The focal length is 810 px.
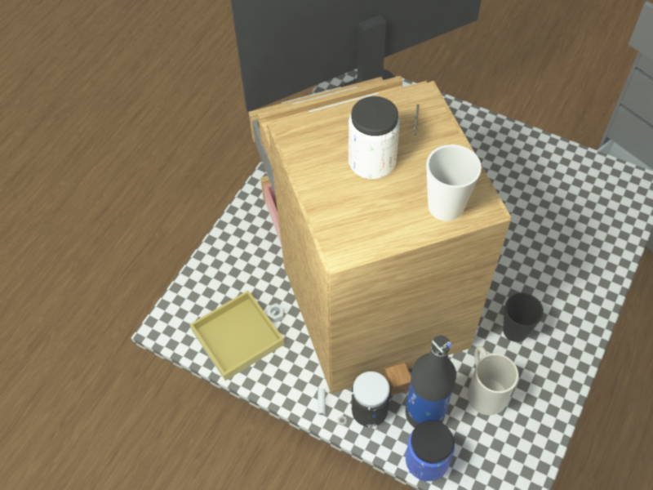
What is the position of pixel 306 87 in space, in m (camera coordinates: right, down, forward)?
(-0.045, -0.351, 1.812)

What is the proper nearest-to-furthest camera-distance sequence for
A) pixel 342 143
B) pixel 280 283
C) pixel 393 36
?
pixel 342 143
pixel 280 283
pixel 393 36

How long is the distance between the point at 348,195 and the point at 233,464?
1.339 m

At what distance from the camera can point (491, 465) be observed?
4.913 ft

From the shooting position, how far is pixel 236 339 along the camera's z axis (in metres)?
1.640

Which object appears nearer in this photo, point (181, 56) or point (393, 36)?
point (393, 36)

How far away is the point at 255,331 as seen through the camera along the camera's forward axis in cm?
164.9

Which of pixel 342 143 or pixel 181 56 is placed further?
pixel 181 56

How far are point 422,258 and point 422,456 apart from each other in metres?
0.372

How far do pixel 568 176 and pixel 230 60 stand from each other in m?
1.776

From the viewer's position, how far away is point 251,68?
1682mm

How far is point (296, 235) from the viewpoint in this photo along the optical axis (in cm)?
139.8

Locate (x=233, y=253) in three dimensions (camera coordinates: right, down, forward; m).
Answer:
(-0.200, 0.019, 1.754)

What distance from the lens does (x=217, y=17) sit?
3.383 meters

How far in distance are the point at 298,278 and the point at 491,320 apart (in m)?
0.415

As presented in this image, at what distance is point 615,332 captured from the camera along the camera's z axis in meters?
2.574

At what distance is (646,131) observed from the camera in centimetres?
262.4
